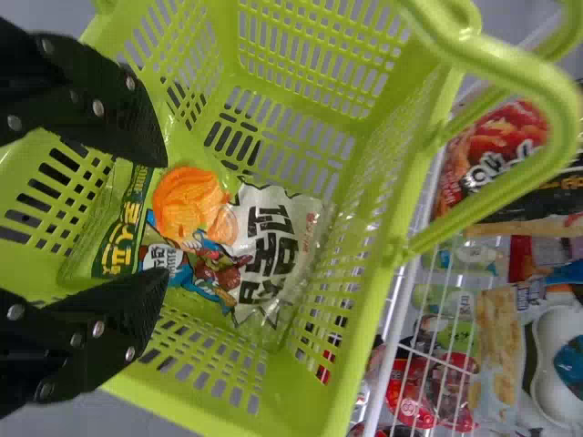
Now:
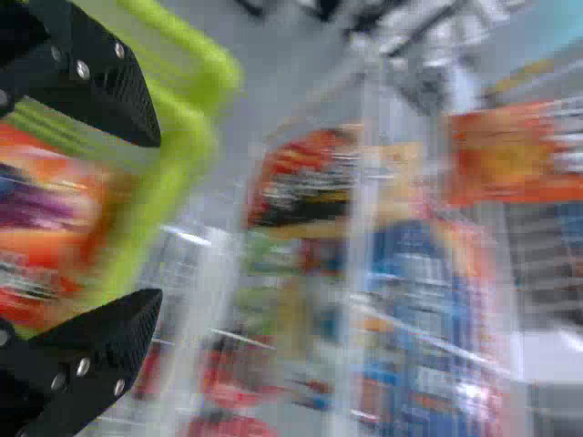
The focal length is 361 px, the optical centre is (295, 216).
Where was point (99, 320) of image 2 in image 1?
on the gripper
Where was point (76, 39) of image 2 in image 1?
on the gripper
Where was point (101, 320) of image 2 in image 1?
on the gripper
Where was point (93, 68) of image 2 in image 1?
on the gripper
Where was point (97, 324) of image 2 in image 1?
on the gripper
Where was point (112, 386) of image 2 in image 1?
on the gripper
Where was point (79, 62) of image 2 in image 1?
on the gripper
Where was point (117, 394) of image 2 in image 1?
on the gripper
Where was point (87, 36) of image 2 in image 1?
on the gripper
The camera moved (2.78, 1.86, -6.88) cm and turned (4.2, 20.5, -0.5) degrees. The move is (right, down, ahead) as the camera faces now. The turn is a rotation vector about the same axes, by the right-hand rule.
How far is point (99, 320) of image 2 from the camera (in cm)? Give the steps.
Same point in image 1: it moves with the camera, so can't triangulate
Depth by eye ~ 13.4 cm
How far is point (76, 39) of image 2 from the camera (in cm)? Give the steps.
Same point in image 1: it moves with the camera, so can't triangulate
Depth by eye ~ 10.4 cm
